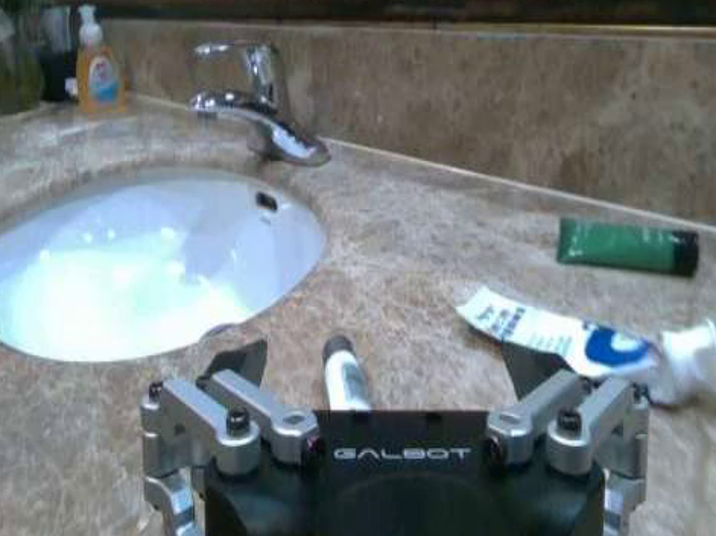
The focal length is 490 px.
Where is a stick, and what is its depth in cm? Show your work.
Pixel: (342, 372)
Edges: (325, 377), (362, 370)
Apparent size = √((362 - 325)² + (377 - 370)²) = 38 px
Real size ≈ 2.2 cm
Distance from the camera = focal length × real size / apparent size = 490 × 2.2 / 38 = 28.4 cm
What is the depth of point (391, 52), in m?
0.619
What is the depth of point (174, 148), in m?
0.730
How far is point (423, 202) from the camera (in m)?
0.526
